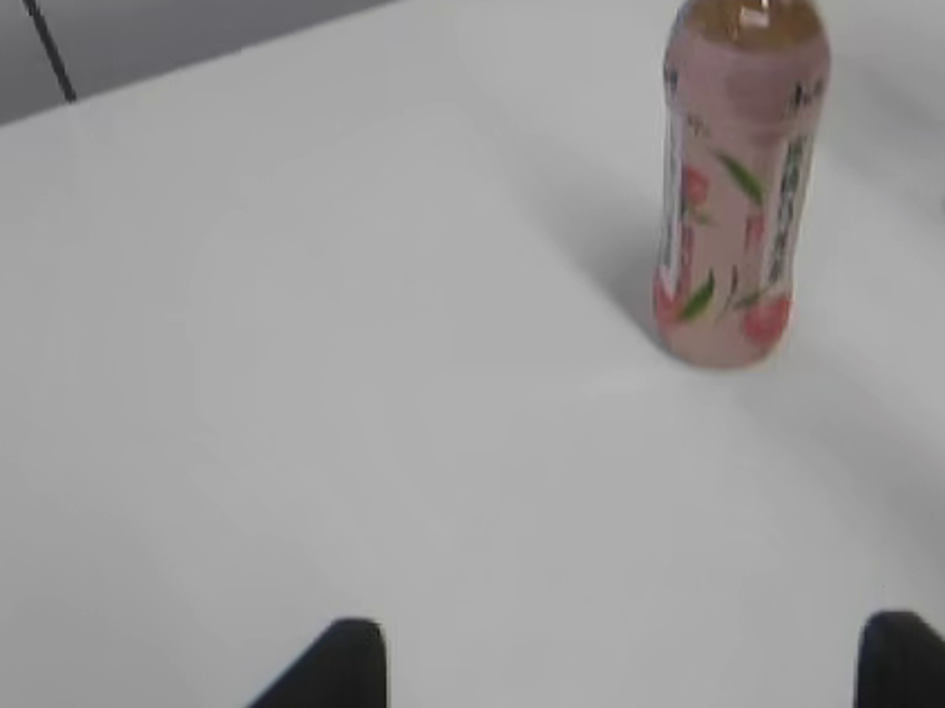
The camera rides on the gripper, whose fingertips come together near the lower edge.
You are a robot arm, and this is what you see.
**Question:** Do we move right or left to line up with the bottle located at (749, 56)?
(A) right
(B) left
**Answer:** A

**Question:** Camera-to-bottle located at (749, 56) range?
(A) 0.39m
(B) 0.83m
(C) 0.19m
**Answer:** A

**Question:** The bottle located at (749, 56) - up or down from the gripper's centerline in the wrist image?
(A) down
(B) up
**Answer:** B

